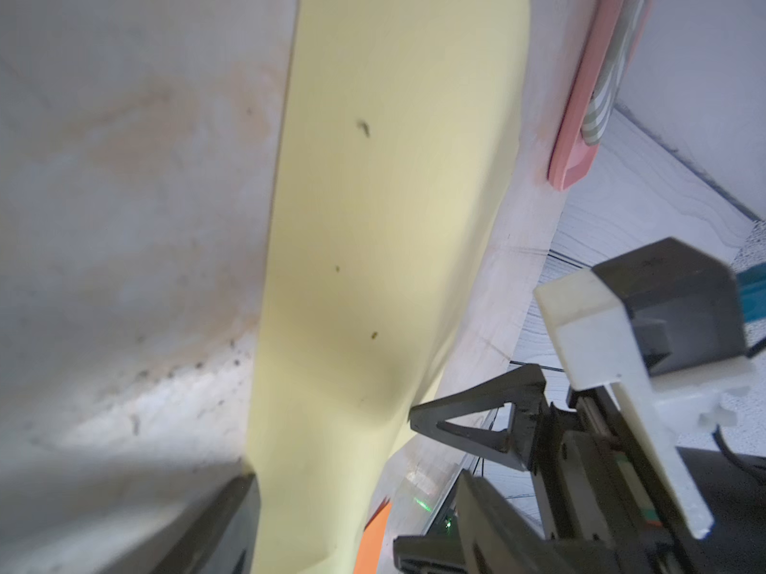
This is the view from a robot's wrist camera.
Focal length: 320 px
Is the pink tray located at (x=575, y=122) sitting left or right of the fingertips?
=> right
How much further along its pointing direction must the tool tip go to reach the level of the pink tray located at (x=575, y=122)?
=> 23.2 cm
